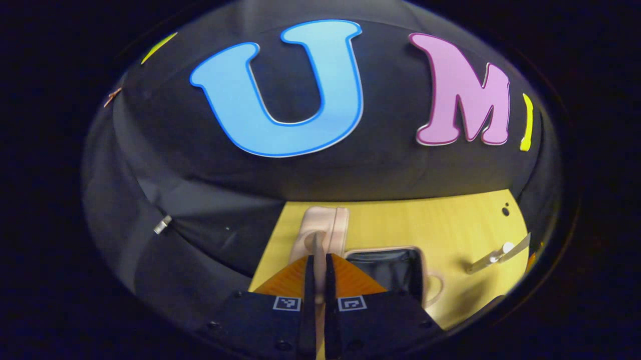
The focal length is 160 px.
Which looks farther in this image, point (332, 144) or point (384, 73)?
point (332, 144)

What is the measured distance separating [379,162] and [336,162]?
0.101 m

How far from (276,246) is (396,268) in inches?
15.32

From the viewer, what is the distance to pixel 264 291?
6.4 cm

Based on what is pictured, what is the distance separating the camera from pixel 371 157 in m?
0.339

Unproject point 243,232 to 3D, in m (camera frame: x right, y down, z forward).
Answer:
(-0.358, 0.261, 0.652)

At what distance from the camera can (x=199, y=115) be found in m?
0.255

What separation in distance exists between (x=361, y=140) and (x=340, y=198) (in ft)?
0.929

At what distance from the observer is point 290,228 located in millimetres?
550

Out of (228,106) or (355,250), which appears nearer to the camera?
(228,106)

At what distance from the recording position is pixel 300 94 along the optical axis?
9.35 inches

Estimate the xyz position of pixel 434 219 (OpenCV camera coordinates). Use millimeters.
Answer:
(392, 142, 439)

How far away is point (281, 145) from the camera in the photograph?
1.031ft

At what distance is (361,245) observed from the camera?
1.460ft

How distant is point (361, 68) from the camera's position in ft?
0.642

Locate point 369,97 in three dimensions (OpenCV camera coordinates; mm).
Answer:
(87, -172, 236)

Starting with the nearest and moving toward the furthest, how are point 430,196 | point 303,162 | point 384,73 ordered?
point 384,73 < point 303,162 < point 430,196

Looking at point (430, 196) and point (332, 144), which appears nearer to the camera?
point (332, 144)

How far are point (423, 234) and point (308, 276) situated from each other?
48.6 cm

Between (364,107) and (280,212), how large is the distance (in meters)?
0.557

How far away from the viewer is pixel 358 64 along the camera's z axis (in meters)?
0.191

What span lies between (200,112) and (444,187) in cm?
70.7

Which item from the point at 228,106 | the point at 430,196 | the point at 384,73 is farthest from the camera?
the point at 430,196
